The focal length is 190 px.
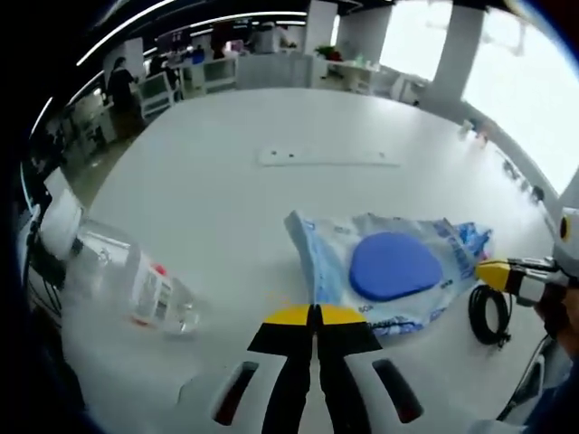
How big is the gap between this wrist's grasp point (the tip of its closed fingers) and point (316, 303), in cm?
0.9

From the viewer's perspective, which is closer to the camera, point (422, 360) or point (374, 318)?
point (374, 318)

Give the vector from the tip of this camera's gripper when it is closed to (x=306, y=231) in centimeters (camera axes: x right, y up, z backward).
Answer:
(0.1, 4.3, -2.2)

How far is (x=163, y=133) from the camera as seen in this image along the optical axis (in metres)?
0.410

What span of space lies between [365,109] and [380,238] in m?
0.617

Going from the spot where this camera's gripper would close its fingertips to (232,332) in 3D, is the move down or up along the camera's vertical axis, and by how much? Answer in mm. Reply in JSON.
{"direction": "down", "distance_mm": 61}

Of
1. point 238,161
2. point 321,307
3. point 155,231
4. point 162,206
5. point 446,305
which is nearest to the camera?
point 321,307

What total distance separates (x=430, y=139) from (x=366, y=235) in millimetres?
590

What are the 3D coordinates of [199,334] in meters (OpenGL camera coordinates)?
(-0.114, -0.118, -0.153)

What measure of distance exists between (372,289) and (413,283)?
4.3cm

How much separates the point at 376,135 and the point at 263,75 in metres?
0.849

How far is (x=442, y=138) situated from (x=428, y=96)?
2.419m

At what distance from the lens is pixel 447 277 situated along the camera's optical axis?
0.506 ft

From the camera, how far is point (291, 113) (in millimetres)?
489

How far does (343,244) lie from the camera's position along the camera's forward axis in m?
0.160

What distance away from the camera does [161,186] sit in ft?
0.902

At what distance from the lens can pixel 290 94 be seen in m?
0.626

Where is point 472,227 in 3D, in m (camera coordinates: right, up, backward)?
(0.313, -0.009, -0.267)

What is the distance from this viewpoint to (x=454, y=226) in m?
0.275

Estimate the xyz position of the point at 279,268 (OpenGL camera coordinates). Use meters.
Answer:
(-0.033, -0.052, -0.213)

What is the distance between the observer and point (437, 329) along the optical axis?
173mm

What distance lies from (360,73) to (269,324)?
319.3cm

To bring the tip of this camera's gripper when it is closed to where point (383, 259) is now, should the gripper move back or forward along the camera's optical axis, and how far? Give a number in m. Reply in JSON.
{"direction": "forward", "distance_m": 0.030}

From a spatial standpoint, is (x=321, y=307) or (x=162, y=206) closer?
(x=321, y=307)

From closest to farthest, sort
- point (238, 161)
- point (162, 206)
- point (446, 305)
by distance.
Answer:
point (446, 305) → point (162, 206) → point (238, 161)

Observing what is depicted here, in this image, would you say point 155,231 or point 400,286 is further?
point 155,231

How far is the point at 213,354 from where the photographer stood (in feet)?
0.468
